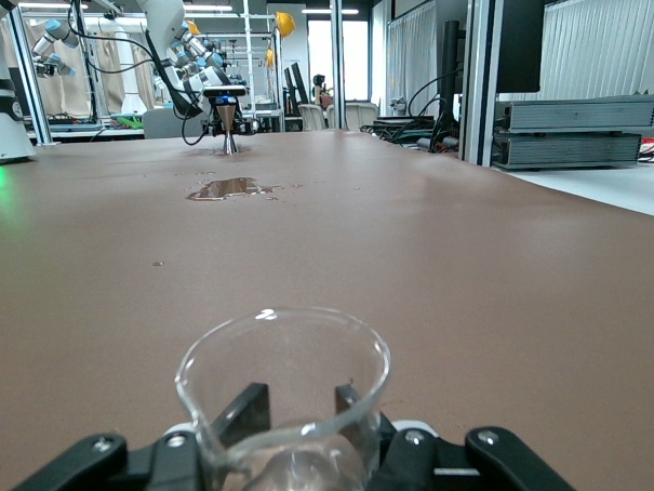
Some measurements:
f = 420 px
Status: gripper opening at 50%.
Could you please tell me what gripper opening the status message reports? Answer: 50%
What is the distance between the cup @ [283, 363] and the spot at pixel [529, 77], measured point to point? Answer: The spot at pixel [529, 77] lies at a distance from the cup @ [283, 363] of about 40.8 inches.
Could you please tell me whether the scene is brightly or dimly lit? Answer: Brightly lit
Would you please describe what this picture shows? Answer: A clear glass is held in a black gripper above a brown table with a small puddle of liquid on it, with robot arms and equipment in the background.
